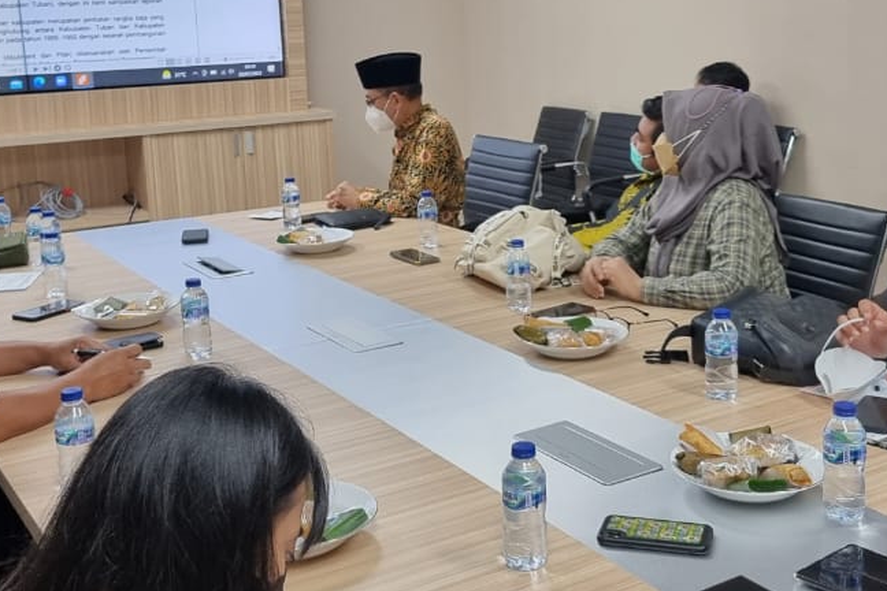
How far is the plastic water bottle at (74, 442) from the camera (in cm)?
193.5
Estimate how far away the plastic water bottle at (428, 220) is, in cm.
370.5
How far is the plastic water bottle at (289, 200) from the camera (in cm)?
401.6
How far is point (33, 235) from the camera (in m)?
3.83
